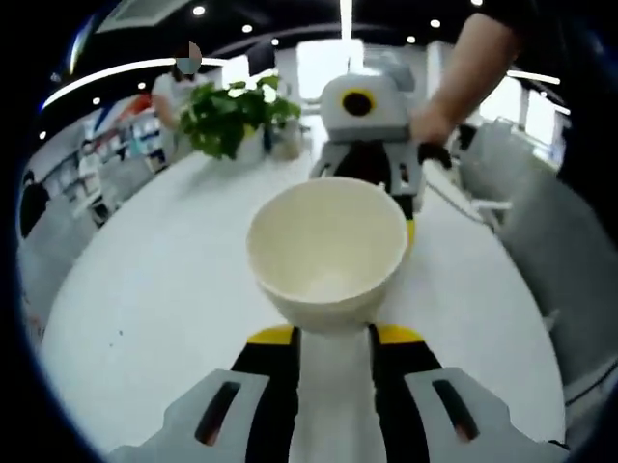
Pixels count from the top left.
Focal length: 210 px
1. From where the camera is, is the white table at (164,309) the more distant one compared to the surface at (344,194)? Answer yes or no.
yes
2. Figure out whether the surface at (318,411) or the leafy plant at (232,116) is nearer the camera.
the surface at (318,411)
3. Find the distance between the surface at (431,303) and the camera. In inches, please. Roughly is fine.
8 in
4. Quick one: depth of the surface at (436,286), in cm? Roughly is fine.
22 cm
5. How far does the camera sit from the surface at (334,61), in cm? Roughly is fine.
361 cm
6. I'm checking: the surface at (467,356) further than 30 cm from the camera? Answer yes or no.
no
